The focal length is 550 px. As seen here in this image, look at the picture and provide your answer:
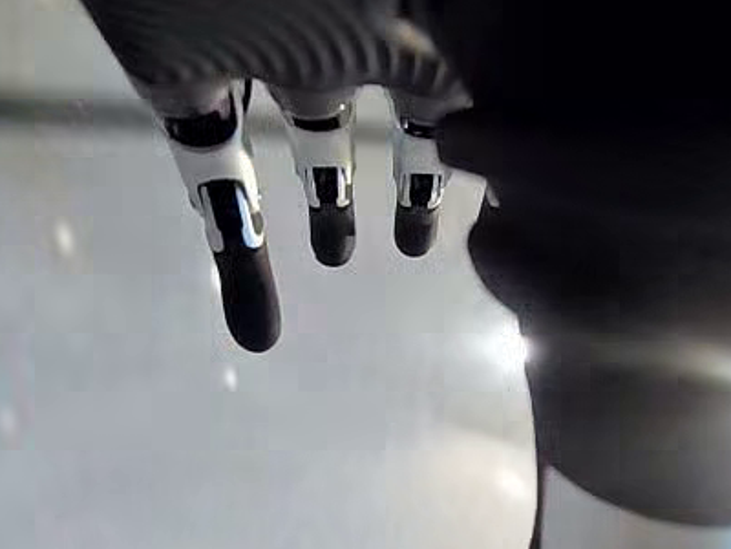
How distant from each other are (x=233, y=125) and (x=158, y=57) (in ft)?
0.14

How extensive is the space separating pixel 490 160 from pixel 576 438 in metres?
0.04

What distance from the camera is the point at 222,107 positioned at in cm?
11.1

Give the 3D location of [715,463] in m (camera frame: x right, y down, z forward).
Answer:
(0.040, 0.021, 0.059)

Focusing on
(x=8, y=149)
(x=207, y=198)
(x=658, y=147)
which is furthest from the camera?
(x=8, y=149)

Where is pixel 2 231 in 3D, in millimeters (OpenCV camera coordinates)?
(-104, -12, 168)

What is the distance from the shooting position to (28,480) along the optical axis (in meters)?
0.16

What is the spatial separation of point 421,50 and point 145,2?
3.6 cm

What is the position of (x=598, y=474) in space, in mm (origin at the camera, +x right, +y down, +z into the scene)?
(29, 25, 65)

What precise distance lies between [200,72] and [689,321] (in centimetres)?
7.4

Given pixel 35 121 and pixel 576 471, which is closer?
pixel 576 471

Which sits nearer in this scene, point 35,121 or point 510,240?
point 510,240

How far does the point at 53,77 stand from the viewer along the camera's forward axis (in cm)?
18.8

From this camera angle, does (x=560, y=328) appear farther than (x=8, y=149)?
No

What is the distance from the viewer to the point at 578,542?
0.07 meters

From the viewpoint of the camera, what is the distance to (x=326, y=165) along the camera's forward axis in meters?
0.16

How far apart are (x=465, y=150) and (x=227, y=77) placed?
0.141ft

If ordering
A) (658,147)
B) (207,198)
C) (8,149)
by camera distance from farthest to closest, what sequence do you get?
1. (8,149)
2. (207,198)
3. (658,147)

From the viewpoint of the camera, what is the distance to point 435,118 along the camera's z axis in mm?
123

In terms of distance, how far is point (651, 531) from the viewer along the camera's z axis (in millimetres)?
64

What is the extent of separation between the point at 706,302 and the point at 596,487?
0.03 meters

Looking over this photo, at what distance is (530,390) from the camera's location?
0.07m

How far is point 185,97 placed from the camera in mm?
96
